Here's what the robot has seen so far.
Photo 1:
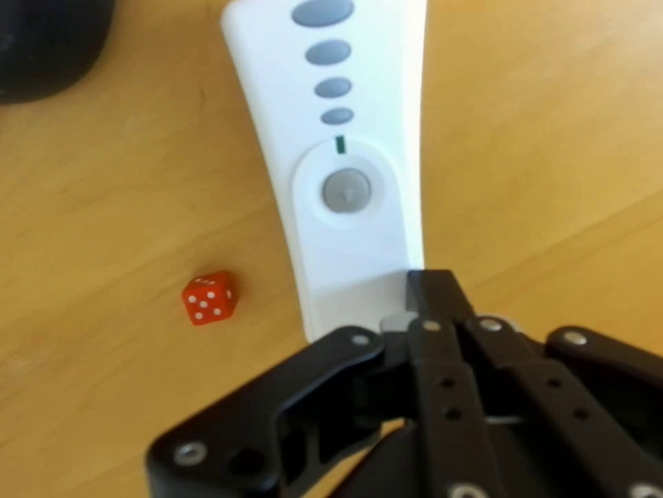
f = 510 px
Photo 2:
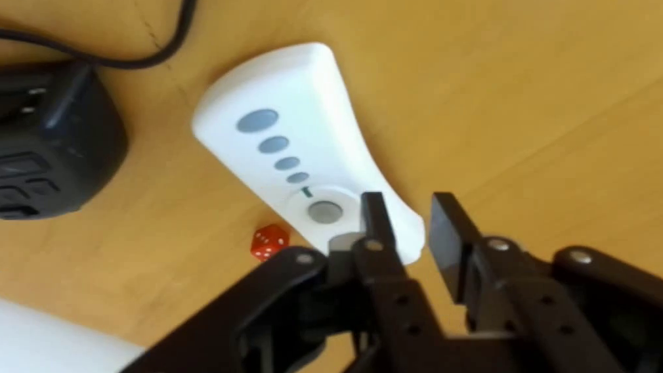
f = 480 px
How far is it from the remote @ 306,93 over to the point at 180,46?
0.057 metres
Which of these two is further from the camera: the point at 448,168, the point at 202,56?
The point at 448,168
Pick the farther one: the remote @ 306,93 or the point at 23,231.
The point at 23,231
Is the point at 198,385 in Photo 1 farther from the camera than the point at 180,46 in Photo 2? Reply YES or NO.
YES
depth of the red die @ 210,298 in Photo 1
0.198 metres
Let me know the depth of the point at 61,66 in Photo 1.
0.161 metres
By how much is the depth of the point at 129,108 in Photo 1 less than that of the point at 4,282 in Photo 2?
0.148 metres
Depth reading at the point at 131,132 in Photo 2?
0.222 metres
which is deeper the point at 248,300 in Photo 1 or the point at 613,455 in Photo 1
The point at 248,300 in Photo 1
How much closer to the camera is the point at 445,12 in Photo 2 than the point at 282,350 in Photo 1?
0.045 metres
